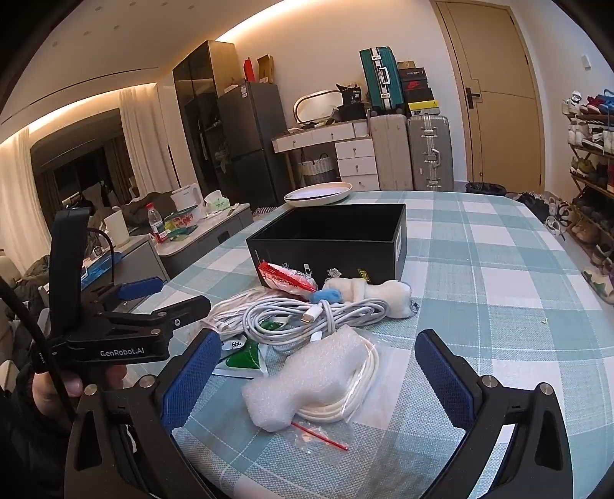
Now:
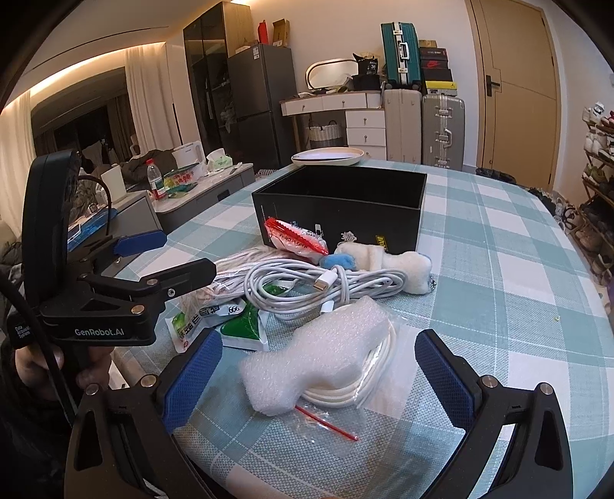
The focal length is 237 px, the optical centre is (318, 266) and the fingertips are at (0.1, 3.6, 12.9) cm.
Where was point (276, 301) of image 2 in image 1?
[271, 335]
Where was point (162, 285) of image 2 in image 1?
[170, 316]
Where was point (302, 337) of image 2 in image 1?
[293, 363]
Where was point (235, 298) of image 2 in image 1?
[237, 334]
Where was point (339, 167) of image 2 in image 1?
[325, 207]
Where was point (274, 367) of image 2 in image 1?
[270, 389]
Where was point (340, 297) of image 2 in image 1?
[327, 327]
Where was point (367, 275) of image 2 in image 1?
[350, 306]
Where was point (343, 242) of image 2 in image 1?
[330, 278]
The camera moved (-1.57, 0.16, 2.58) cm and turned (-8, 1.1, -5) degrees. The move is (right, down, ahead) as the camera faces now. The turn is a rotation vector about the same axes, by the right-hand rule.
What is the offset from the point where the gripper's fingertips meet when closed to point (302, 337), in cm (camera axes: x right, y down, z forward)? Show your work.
Match in image 1: (293, 363)
Lens distortion: too large to triangulate
Depth ≈ 12.9 cm
Right of the camera = (x − centre x) × depth / focal length = (302 − 318) × 12.9 / 237 = -0.9 cm
Down from the camera = (y − centre y) × depth / focal length = (337 − 266) × 12.9 / 237 = 3.9 cm
Offset = (right, down, depth) − fingertips = (-0.9, 3.9, 12.9) − (0.1, 3.6, 12.9) = (-1.0, 0.3, 0.0) cm
Between the fingers? yes
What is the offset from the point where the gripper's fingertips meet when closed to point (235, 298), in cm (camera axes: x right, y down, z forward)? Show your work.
Match in image 1: (237, 334)
Lens distortion: small
Without the rotation = (237, 334) rotated by (8, -1.1, 5) degrees = (230, 292)
Shift in y = 292 − 298 = -6 px, too small to triangulate
Depth ≈ 18.5 cm
Right of the camera ≈ -6.8 cm
Down from the camera ≈ 2.6 cm
Offset = (right, down, depth) − fingertips = (-6.8, 2.6, 18.5) − (0.1, 3.6, 12.9) = (-6.9, -1.0, 5.6) cm
Between the fingers? no
